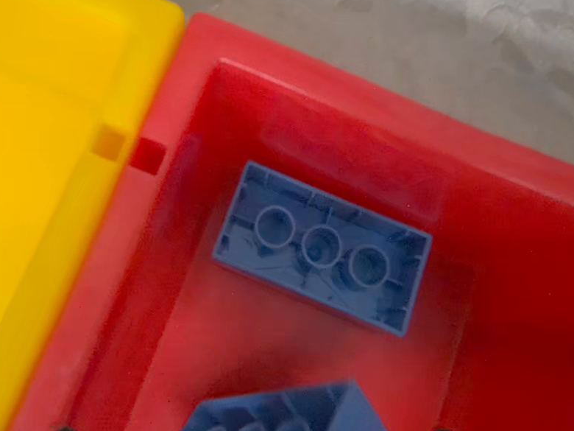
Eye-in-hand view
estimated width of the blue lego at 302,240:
3.1 centimeters
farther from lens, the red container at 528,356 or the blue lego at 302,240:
the blue lego
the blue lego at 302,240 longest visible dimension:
6.3 centimeters
